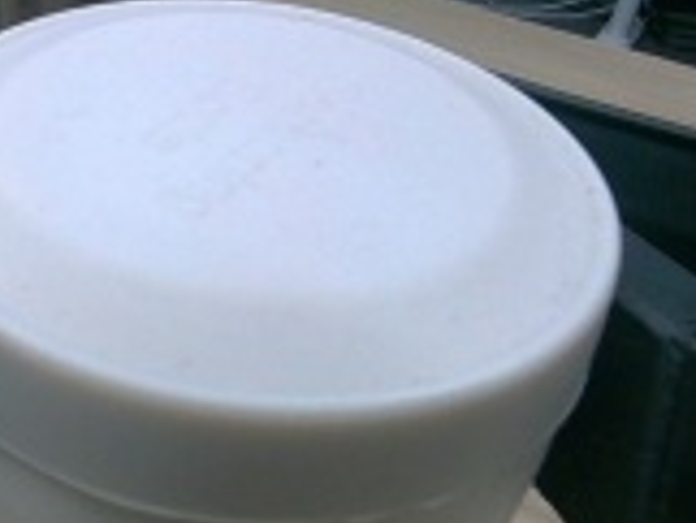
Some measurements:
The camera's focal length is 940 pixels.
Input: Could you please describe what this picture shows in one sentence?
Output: A blurry close-up shows a round white object that looks like a lidded container, with dark surfaces and a tan strip behind it.
Input: What depth would a depth sensor at the camera report for the spot at (196, 226)? Round it.
Output: It's roughly 6 cm from the lens.
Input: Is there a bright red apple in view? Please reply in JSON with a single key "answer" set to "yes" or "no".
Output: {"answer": "no"}
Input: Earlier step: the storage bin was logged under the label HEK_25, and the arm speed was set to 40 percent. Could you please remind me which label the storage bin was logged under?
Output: HEK_25
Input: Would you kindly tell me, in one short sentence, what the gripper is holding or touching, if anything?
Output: No gripper fingers are clearly visible, so I can't tell whether it is holding or touching anything.
